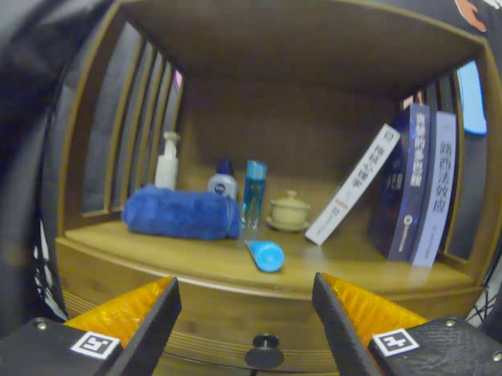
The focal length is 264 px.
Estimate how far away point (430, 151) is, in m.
0.321
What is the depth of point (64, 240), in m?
0.251
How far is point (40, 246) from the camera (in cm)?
56.5
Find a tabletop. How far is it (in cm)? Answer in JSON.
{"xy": [374, 271], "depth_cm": 29.4}
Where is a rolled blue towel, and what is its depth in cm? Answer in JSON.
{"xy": [182, 212], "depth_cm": 34.8}
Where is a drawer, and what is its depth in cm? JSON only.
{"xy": [212, 330], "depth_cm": 23.2}
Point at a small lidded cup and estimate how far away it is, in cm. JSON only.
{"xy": [289, 210], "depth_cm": 47.5}
